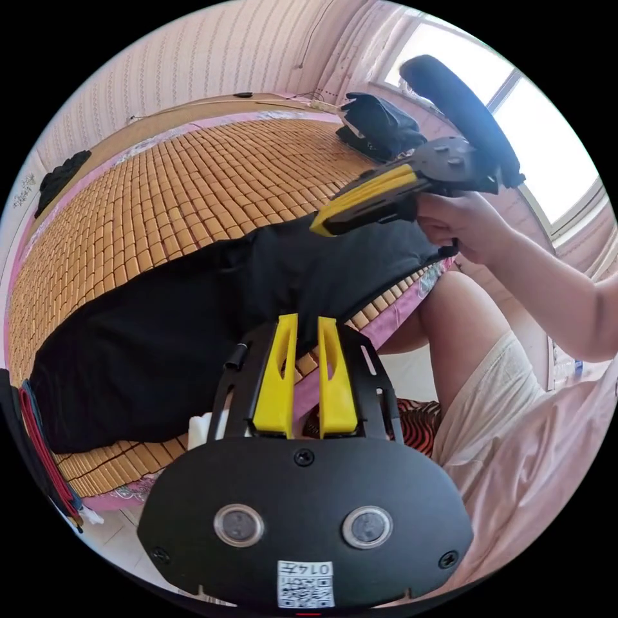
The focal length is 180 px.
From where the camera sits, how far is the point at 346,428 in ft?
0.198

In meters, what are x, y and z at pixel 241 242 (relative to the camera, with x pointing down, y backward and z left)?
(-0.119, -0.268, 0.115)

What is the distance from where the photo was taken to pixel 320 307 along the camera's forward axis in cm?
26.3

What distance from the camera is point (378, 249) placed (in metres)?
0.342

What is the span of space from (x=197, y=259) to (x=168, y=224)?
0.449 ft

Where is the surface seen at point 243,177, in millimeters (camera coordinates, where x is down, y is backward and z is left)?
(-333, -346, 166)

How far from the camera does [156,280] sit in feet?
0.688

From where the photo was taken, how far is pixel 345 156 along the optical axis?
0.497 metres

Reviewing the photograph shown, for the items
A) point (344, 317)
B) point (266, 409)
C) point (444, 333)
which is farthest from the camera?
point (444, 333)

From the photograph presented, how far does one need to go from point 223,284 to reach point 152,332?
0.122m

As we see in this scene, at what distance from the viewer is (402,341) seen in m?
0.547

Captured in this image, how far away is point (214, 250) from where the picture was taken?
248 mm

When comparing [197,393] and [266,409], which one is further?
[197,393]

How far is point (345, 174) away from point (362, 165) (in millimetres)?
154

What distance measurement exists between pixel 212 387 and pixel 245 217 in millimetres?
295

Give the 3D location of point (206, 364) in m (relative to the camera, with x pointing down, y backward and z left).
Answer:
(0.061, -0.199, 0.131)

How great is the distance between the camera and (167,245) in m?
0.242

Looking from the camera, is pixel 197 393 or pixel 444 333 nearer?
pixel 197 393

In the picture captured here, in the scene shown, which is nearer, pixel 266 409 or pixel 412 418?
pixel 266 409

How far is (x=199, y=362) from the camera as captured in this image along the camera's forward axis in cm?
19.7

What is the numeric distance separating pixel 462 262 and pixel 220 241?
201.9 centimetres

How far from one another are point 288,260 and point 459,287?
1.369 feet

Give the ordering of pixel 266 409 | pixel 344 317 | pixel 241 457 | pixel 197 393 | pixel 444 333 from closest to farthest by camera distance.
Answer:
pixel 241 457 < pixel 266 409 < pixel 197 393 < pixel 344 317 < pixel 444 333
